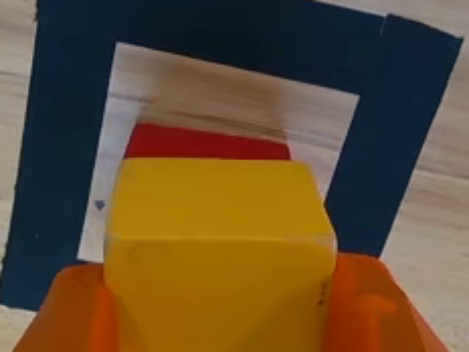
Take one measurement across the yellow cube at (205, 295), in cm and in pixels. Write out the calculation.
Real size ≈ 3.6 cm
Endpoints: (114, 295), (326, 295)
Apparent size = 326 - 114 = 212 px
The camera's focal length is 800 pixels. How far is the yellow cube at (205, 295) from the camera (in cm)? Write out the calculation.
Distance = focal length × real size / apparent size = 800 × 3.6 / 212 = 13.6 cm
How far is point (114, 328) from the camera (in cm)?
13.6
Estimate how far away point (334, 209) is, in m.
0.21
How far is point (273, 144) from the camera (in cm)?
20.5
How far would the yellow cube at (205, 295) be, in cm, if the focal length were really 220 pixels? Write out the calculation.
Distance = focal length × real size / apparent size = 220 × 3.6 / 212 = 3.7 cm
